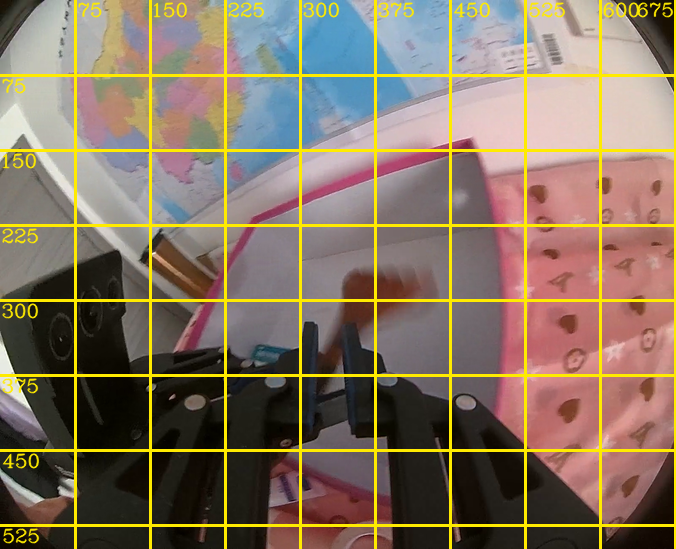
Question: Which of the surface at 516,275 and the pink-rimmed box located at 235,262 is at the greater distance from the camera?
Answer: the pink-rimmed box located at 235,262

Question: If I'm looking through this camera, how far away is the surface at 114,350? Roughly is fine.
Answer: ~10 cm

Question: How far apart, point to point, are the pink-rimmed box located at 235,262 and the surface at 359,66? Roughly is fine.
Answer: ~27 cm

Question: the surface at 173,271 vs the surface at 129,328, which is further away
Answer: the surface at 129,328

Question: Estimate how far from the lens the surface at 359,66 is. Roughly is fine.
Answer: ~18 cm

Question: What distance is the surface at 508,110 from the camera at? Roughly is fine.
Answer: ~15 cm

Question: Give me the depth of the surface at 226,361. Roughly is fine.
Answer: ~14 cm

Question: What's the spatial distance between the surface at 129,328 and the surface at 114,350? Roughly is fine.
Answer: ~147 cm

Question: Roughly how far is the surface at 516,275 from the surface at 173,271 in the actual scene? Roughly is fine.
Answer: ~58 cm

